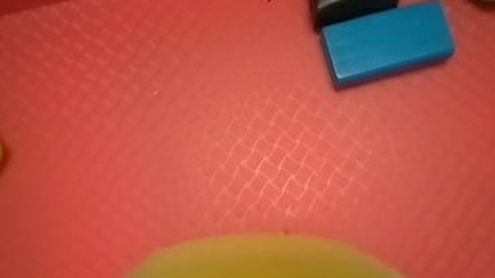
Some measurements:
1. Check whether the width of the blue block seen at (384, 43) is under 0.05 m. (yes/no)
yes
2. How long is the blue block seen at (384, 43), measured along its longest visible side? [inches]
roughly 2.5 in
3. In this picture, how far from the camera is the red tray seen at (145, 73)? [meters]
roughly 0.236 m
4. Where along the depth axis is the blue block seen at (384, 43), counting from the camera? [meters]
roughly 0.217 m
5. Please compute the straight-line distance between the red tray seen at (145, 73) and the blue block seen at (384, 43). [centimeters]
roughly 12.5 cm
